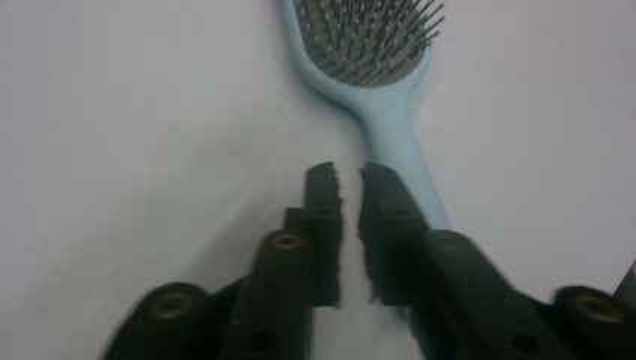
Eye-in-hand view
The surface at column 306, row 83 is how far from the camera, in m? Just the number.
0.176

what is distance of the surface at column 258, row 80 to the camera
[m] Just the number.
0.175

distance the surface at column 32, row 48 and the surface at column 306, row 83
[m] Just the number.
0.150

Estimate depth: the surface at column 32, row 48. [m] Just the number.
0.175

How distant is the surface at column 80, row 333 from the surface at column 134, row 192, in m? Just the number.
0.065

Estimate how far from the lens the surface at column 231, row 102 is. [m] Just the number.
0.172

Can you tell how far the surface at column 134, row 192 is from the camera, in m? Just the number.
0.158

